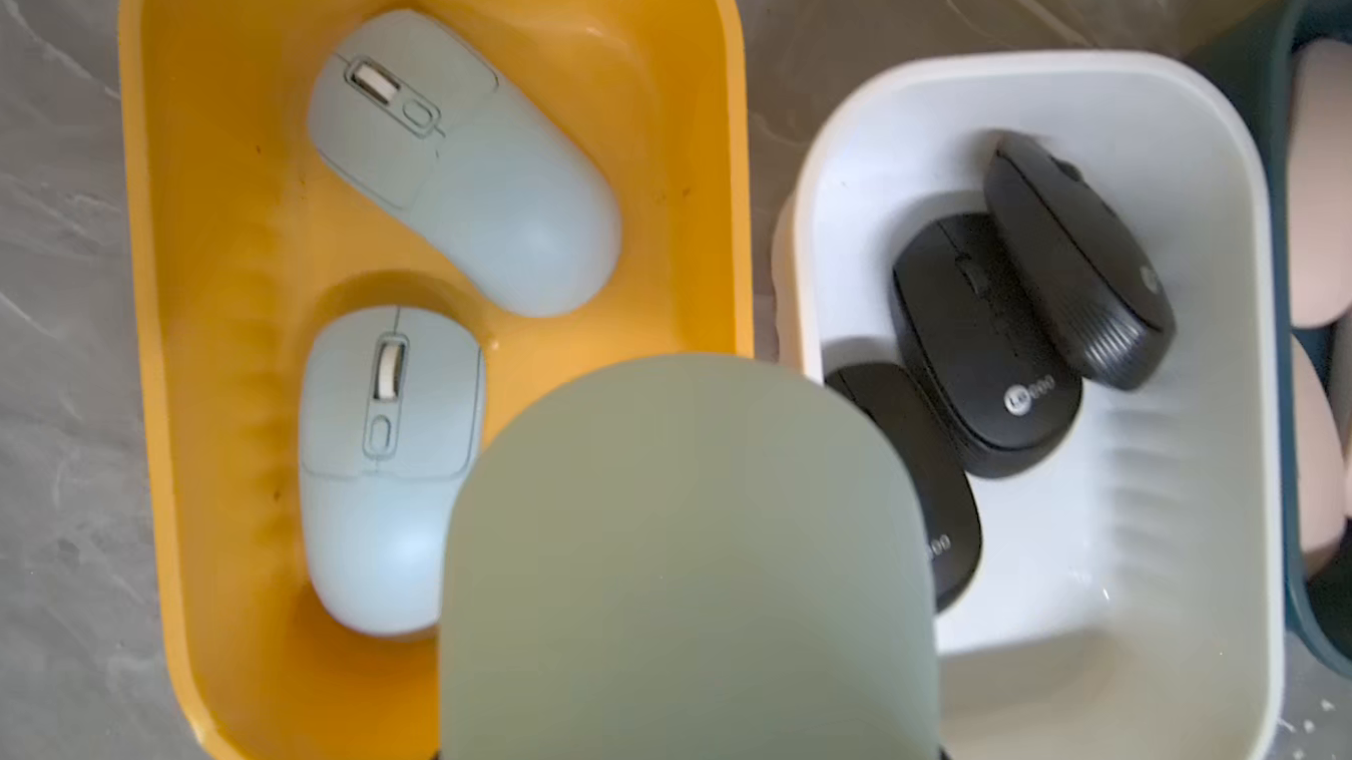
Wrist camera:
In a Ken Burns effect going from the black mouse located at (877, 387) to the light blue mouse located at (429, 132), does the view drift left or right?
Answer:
left
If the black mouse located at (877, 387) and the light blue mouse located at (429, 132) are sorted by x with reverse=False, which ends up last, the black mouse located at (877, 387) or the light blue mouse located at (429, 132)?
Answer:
the black mouse
